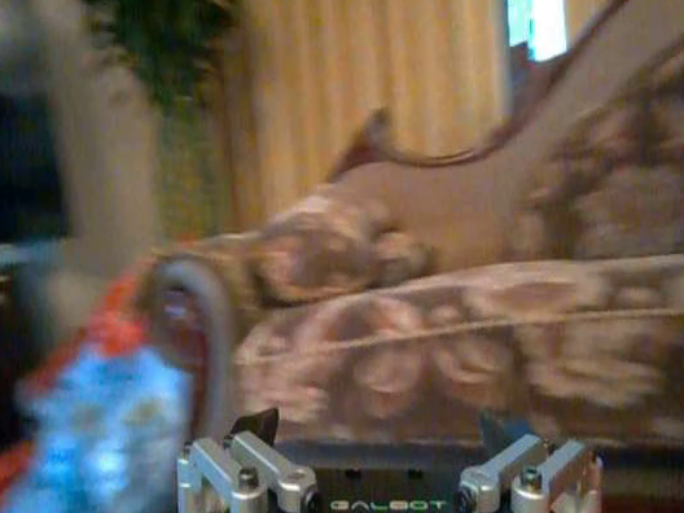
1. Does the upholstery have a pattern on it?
Yes, it does.
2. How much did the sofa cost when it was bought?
The photo can't tell me what the sofa cost.
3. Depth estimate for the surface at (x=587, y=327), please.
0.71m
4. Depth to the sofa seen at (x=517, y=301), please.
0.78m
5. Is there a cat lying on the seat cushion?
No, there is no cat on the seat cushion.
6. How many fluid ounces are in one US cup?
8 fluid ounces
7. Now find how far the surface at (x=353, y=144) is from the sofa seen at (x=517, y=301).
1.19m
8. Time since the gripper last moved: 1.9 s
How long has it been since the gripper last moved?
1.9 s
